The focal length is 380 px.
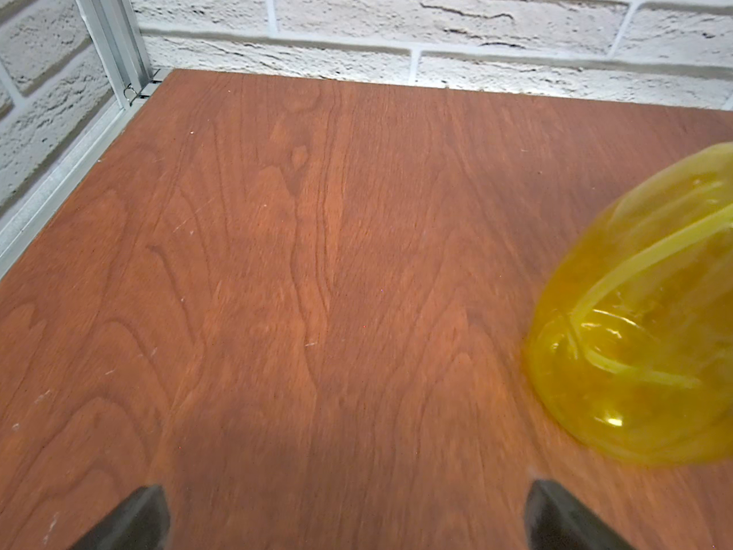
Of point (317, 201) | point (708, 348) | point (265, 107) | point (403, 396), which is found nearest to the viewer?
point (708, 348)

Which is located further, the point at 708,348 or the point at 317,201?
the point at 317,201

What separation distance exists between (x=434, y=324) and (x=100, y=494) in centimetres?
16.5

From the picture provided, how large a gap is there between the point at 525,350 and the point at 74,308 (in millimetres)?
241

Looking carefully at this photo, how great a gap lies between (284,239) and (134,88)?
28.2 cm

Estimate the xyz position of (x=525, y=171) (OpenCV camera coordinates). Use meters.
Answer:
(0.120, -0.073, 0.298)

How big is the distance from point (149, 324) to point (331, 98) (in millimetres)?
245

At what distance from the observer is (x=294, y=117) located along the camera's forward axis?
32.8cm

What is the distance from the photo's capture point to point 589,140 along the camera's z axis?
0.327 meters

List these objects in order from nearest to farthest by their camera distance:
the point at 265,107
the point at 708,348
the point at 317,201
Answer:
the point at 708,348 → the point at 317,201 → the point at 265,107

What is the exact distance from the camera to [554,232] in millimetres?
258

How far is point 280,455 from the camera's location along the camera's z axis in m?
0.162

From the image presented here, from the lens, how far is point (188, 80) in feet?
1.167

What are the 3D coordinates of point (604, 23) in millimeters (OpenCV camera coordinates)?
(213, -211, 359)

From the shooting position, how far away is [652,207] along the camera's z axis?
0.128m

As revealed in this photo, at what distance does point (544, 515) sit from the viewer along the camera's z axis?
91 mm

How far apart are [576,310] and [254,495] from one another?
14.2 centimetres

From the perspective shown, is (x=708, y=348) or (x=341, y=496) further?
(x=341, y=496)

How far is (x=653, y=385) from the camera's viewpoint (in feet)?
0.435

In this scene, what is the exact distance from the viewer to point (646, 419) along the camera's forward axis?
14.1cm

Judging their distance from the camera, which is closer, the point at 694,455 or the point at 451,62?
the point at 694,455

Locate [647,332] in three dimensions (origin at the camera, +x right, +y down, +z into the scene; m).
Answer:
(0.091, 0.018, 0.129)

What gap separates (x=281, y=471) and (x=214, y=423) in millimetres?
37
